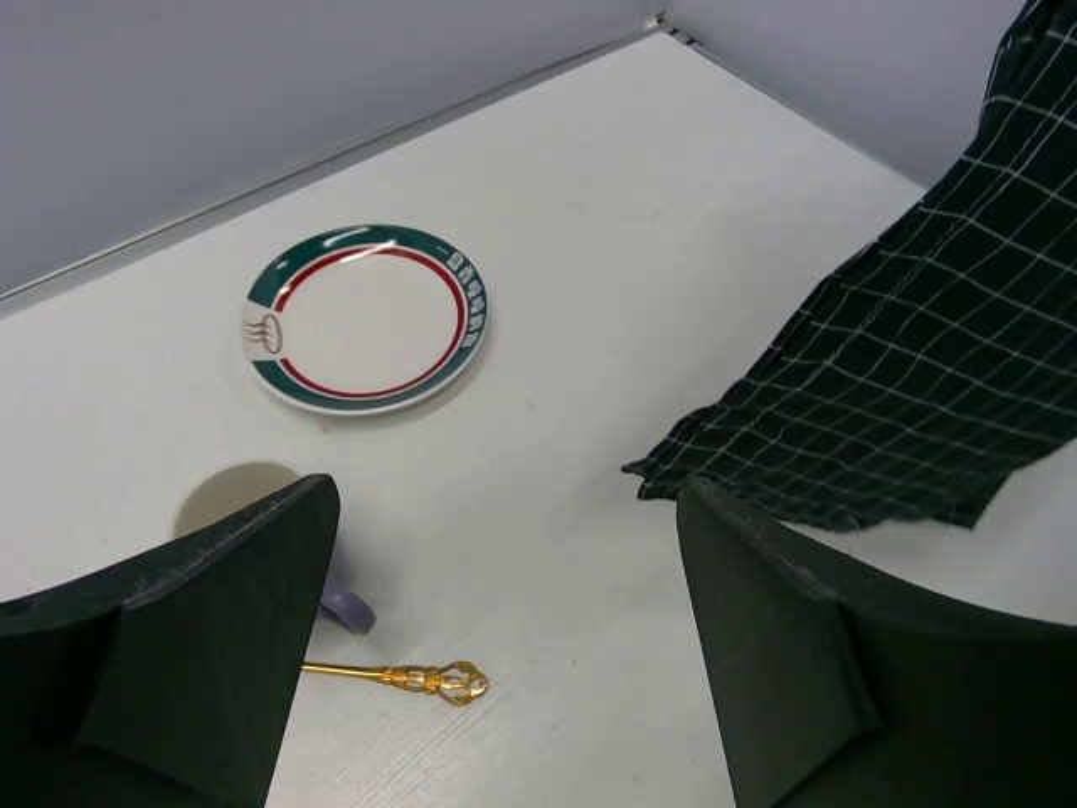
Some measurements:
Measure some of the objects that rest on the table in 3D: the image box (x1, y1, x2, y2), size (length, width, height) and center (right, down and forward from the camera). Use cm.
- white plate: [242, 226, 488, 416]; [19.4, 18.5, 1.6]; [-14.2, -7.3, 54.4] cm

